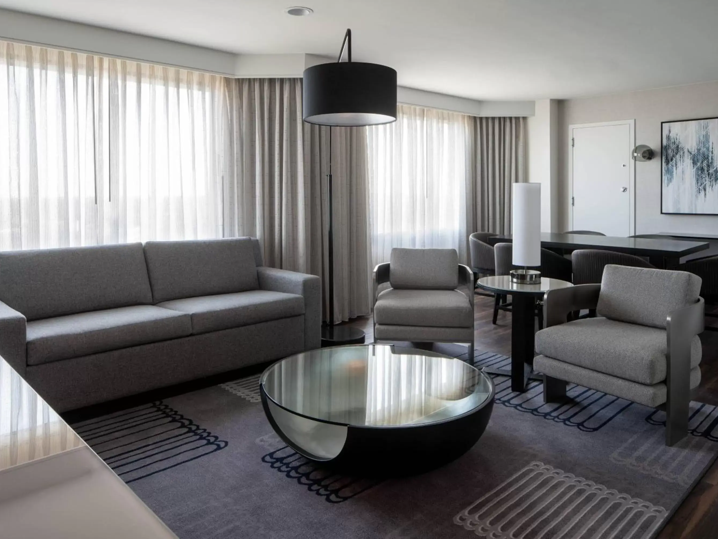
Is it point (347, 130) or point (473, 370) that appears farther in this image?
point (347, 130)

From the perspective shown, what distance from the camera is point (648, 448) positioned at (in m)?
2.71

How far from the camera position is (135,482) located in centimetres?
239

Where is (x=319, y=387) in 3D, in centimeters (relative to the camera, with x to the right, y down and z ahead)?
(-18, 54, 266)

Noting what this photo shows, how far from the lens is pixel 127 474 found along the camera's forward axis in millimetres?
2460

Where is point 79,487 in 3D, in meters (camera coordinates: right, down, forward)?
(-0.32, 0.25, 0.66)

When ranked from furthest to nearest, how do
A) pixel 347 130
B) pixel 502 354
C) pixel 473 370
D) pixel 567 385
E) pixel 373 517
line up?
pixel 347 130, pixel 502 354, pixel 567 385, pixel 473 370, pixel 373 517

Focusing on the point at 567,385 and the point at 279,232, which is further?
the point at 279,232

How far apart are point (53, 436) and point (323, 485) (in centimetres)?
170

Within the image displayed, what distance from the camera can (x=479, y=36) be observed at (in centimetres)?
429

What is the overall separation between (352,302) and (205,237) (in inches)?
63.4

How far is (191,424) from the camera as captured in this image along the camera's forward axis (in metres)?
3.01

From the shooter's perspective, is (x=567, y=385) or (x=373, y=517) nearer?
(x=373, y=517)

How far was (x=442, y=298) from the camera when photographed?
412cm

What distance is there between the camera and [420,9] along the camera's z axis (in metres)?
3.66

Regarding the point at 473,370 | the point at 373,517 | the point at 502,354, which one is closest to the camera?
the point at 373,517

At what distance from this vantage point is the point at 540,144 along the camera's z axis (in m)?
7.29

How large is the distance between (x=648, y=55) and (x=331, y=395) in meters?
4.19

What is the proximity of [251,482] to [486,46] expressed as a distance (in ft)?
12.1

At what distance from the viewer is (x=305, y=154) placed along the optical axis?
5.00 m

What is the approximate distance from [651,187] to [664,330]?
4.17 m

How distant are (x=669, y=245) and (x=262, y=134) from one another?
3.35m

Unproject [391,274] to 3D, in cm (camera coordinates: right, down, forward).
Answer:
(25, 4, 452)
